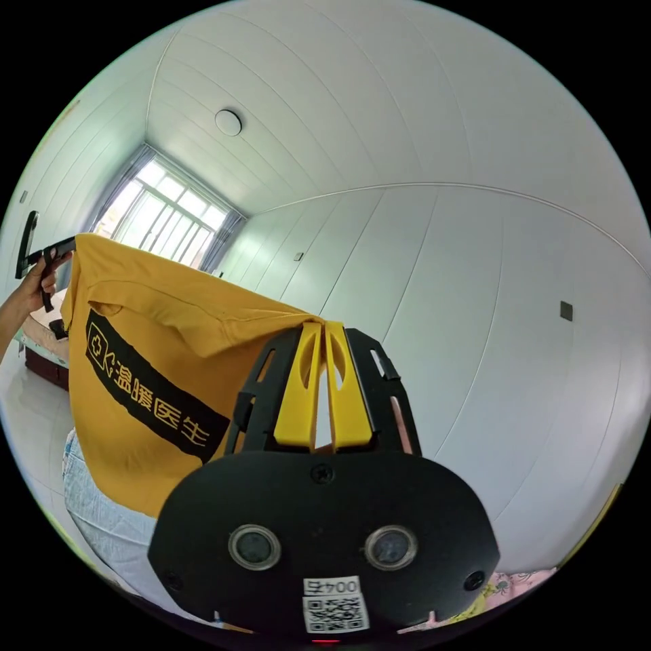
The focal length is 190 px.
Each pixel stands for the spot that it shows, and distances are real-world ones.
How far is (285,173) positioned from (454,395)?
289.5 cm

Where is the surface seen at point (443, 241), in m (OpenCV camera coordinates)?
(0.846, -0.656, 1.139)

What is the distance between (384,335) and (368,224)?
3.499ft

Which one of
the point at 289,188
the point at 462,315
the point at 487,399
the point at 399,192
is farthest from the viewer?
the point at 289,188

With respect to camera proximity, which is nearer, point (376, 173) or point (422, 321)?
point (422, 321)

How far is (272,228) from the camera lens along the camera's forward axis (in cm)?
248.4

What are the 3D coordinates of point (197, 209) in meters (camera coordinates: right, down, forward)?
(-2.434, -2.307, 2.628)

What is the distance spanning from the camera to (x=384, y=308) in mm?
1233

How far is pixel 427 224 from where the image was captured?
1.240 metres

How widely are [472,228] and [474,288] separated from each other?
0.533 meters

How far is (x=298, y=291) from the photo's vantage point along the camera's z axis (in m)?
1.740

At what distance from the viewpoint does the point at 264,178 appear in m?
2.099

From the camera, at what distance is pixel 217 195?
2.715 m

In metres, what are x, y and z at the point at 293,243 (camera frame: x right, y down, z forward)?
(-0.391, -1.023, 2.044)

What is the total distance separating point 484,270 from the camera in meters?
0.934

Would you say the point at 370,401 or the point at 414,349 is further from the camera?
the point at 414,349

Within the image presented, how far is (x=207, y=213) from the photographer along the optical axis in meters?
2.797

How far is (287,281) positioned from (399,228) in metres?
1.169

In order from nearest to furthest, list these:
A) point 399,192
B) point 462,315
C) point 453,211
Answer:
point 462,315 < point 453,211 < point 399,192

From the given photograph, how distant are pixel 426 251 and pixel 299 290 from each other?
1.136m

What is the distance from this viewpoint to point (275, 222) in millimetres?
2491

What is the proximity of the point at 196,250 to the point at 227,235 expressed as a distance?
66.5 centimetres
